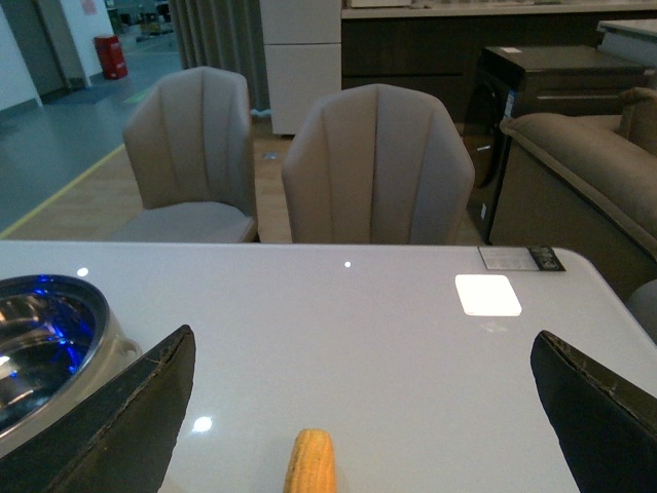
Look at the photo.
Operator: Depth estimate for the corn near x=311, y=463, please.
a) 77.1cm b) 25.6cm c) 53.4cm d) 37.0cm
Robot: d
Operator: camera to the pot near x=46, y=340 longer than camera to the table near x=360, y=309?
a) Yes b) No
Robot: b
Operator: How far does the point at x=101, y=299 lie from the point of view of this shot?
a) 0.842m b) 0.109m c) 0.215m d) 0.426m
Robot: d
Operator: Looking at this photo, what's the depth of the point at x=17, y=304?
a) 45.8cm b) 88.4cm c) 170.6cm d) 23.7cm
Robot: a
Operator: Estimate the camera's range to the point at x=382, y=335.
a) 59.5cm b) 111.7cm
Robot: a
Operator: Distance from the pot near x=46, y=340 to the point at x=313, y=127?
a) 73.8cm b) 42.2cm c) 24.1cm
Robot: a
